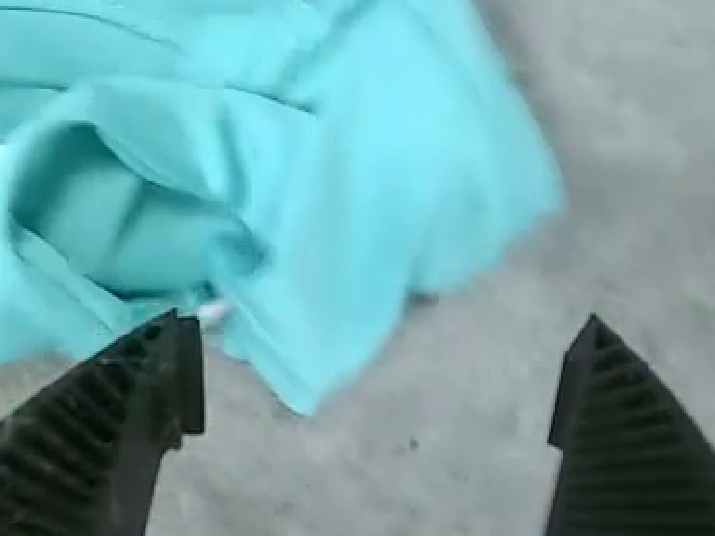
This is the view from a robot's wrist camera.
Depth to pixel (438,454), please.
Roughly 10.6 in.
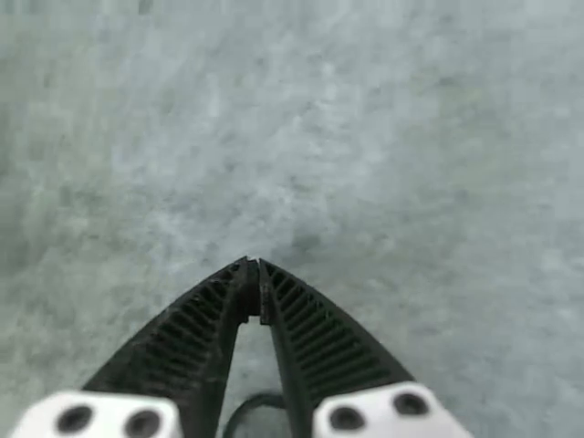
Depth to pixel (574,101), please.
Roughly 6.4 in.
